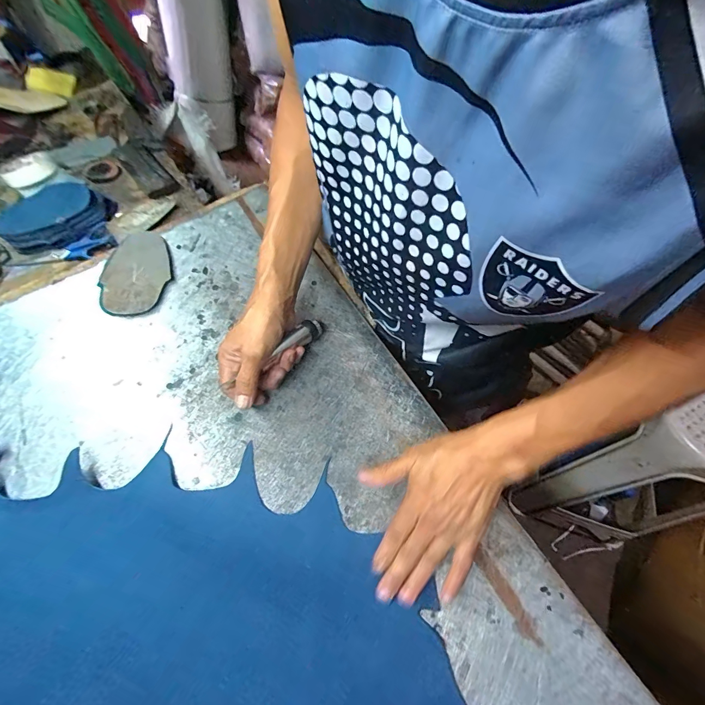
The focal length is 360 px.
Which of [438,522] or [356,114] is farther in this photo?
[438,522]

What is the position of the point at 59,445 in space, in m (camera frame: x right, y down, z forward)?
(-0.333, 0.106, 0.409)

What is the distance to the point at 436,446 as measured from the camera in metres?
0.346

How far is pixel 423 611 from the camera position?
0.341m

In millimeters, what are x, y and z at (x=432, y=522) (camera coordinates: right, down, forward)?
(74, 157, 332)

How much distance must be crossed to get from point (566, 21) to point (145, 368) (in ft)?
1.596

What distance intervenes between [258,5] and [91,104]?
1.069 m

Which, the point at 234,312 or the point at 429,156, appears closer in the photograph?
the point at 429,156

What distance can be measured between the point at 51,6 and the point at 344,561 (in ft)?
3.863

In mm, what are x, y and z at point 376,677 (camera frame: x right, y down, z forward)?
(22, 290, 321)

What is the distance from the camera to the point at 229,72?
5.921 feet

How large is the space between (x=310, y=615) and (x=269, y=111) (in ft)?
6.862

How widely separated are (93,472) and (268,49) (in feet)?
5.875

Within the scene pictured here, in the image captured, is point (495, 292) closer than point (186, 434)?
Yes

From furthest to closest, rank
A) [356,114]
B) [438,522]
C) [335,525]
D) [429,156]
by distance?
[335,525], [438,522], [356,114], [429,156]

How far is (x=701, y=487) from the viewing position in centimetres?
103.5

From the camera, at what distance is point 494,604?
0.342 metres

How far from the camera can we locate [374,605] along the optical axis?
1.122ft

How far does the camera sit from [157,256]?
517 mm

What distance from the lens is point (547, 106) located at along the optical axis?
0.530ft

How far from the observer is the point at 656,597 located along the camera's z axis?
41.10 inches

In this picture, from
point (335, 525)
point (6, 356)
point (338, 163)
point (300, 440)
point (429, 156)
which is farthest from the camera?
point (6, 356)

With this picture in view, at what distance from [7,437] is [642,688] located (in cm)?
68.1
